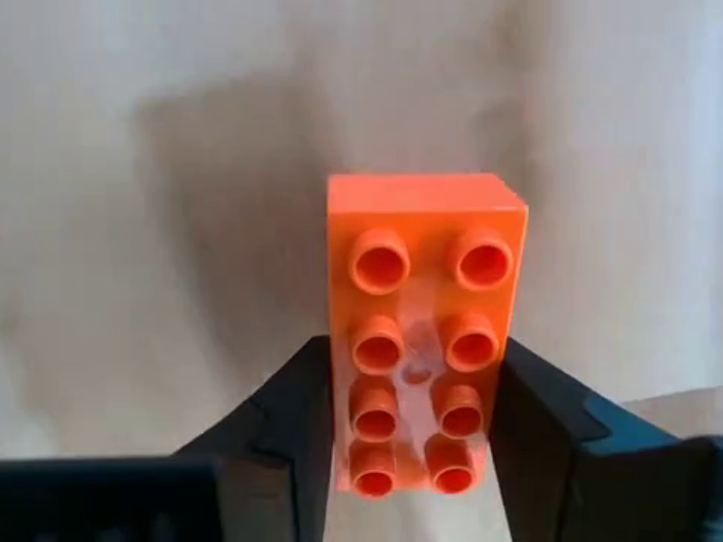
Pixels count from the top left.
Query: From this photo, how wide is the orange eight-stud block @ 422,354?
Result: 1.2 in
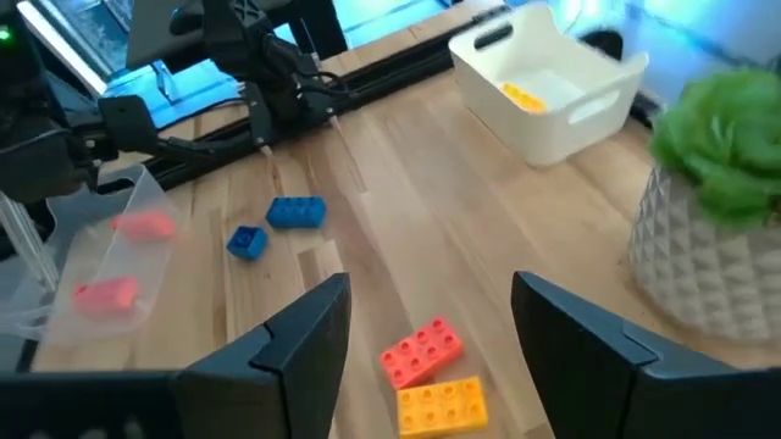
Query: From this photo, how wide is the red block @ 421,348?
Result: 1.5 in
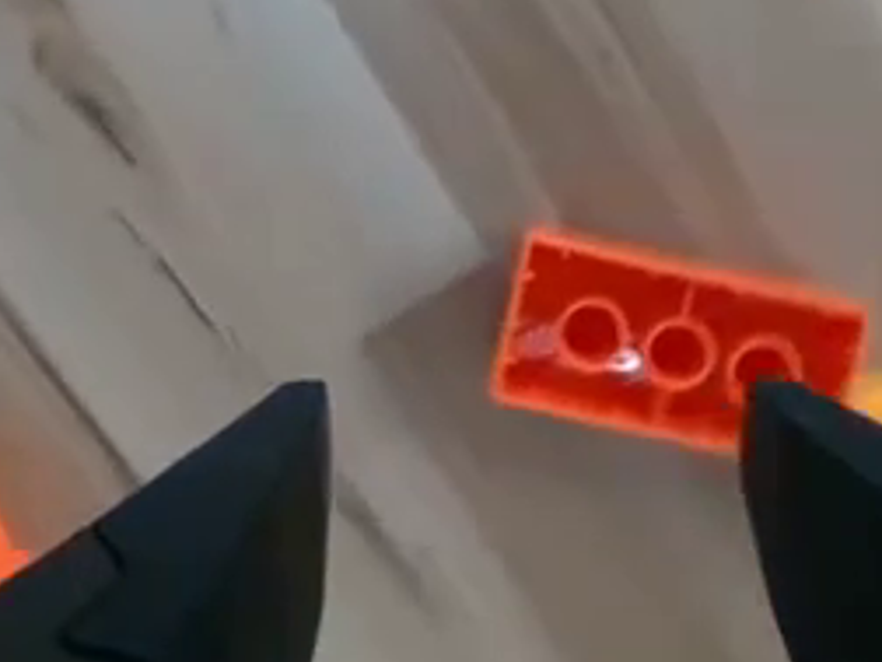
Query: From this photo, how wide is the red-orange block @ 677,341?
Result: 1.3 in
